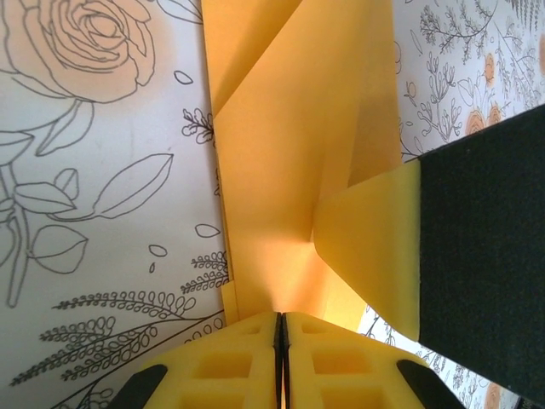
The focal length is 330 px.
| distance camera to the point at (41, 320) (centimetres) | 6 |
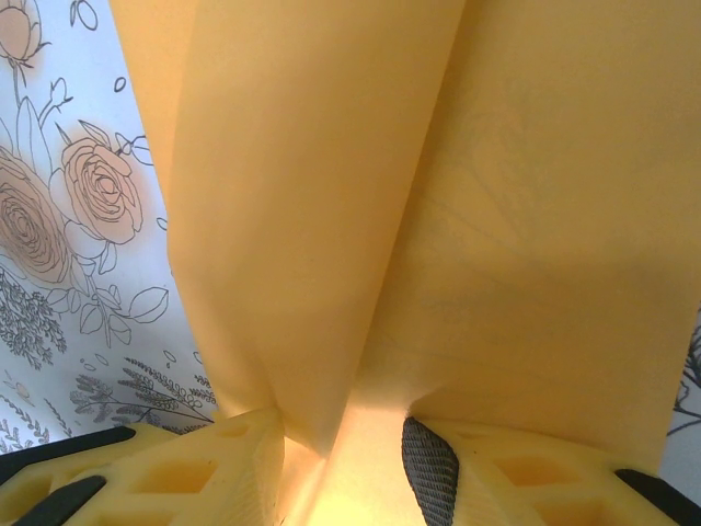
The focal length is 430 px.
| distance camera to the point at (370, 261) (centimetres) | 8 |
